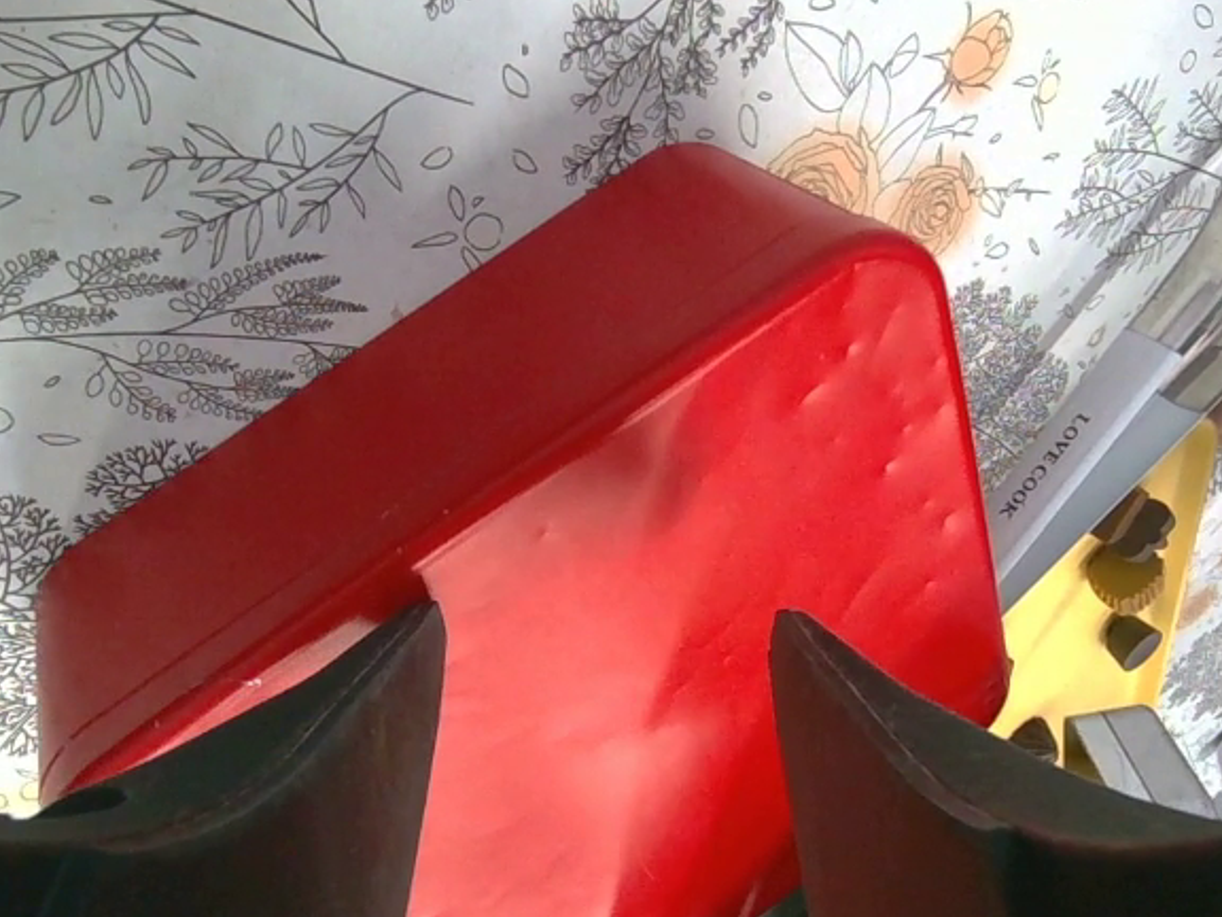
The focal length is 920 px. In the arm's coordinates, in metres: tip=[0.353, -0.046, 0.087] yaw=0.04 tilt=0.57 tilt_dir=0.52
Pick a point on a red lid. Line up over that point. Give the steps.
Red lid: at (675, 521)
Spot straight below the gripper: (579, 586)
Offset right in the picture ≈ 0.018 m
Offset up in the picture ≈ 0.007 m
Picture right, in the arm's axes = (cos(yaw), sin(yaw)) = (cos(0.04), sin(0.04)) = (0.999, 0.040)
Picture up, in the arm's axes = (-sin(yaw), cos(yaw)) = (-0.040, 0.999)
Move = offset right × picture right + offset up × picture up = 0.018 × (0.999, 0.040) + 0.007 × (-0.040, 0.999) = (0.018, 0.008) m
Target = tip + move = (0.353, -0.046) + (0.018, 0.008) = (0.371, -0.038) m
Distance to move = √(0.018² + 0.008²) = 0.01970 m
Lined up already (within 0.02 m)? 0.01970 < 0.02, so yes
